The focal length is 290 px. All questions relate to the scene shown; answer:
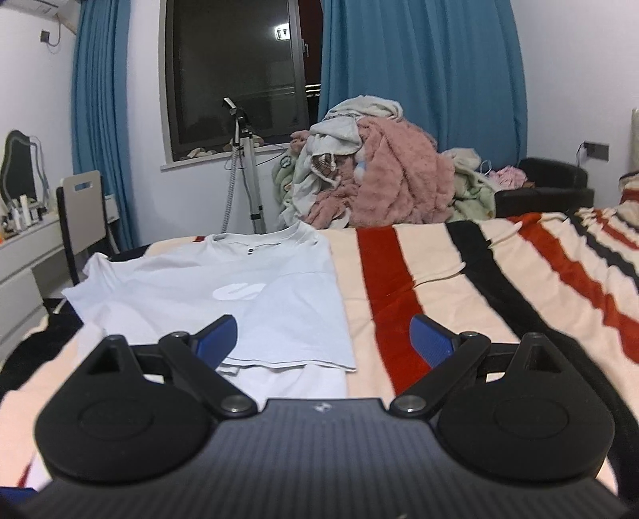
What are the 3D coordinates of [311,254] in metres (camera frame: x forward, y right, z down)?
(0.580, -0.024, 0.022)

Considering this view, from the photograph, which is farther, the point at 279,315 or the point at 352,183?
the point at 352,183

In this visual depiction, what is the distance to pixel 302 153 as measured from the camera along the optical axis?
1300 millimetres

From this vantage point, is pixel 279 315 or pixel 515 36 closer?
pixel 279 315

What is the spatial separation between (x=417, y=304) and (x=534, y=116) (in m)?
1.878

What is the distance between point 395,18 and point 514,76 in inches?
34.72

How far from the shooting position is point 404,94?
1.532 m

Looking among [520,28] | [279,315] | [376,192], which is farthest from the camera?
[520,28]

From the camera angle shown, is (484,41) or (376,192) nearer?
(376,192)

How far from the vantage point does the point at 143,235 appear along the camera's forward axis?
173.0cm

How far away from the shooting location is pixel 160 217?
5.620 ft

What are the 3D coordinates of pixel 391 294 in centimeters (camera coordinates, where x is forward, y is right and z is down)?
(44.9, 10.5, 7.9)

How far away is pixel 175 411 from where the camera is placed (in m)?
0.048

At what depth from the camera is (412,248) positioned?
58.9 centimetres

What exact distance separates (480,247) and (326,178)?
78.7cm

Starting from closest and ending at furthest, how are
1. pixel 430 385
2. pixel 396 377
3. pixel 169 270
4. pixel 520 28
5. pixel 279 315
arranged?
pixel 430 385 < pixel 396 377 < pixel 279 315 < pixel 169 270 < pixel 520 28

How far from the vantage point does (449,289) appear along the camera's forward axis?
45.7 cm

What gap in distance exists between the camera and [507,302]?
0.402 m

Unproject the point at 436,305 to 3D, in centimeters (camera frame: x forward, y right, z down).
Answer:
(42.1, 17.0, 9.4)

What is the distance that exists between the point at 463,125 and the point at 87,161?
2408mm

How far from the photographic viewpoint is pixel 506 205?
105.4 centimetres

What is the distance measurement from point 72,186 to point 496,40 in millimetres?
2526

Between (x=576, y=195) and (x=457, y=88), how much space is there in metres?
0.949
